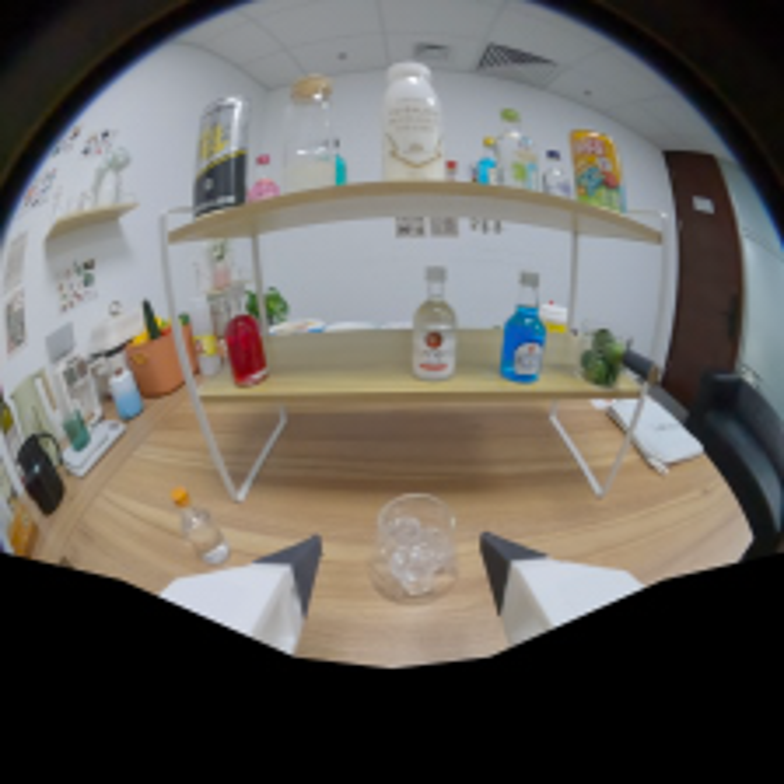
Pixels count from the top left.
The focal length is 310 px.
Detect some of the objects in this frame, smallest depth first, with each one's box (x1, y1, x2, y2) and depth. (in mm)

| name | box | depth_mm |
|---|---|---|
| white bottle | [497, 108, 539, 189] | 176 |
| clear glass cup | [368, 494, 458, 602] | 216 |
| small bottle with orange cap | [172, 486, 231, 564] | 230 |
| clear glass cup | [574, 318, 634, 388] | 238 |
| white bottle | [413, 266, 458, 382] | 246 |
| blue liquor bottle | [500, 273, 546, 385] | 249 |
| white bottle | [542, 150, 570, 200] | 253 |
| red liquid bottle | [224, 298, 266, 388] | 262 |
| two-tier wooden shelf | [161, 182, 665, 500] | 321 |
| orange plant pot | [126, 326, 192, 399] | 589 |
| white bottle | [189, 298, 220, 378] | 704 |

